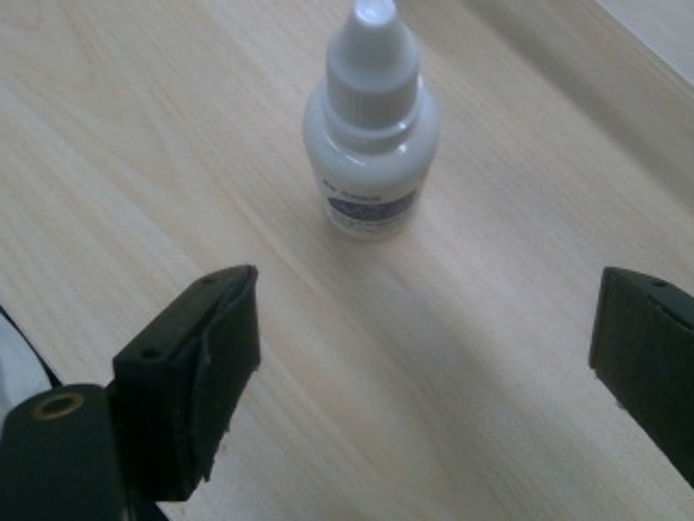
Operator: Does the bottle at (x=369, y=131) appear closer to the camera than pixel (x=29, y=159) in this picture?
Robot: yes
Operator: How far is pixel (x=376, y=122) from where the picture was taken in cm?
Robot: 8.7
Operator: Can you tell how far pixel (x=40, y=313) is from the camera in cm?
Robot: 14.8
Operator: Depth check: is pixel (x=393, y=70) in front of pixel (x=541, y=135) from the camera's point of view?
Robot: yes
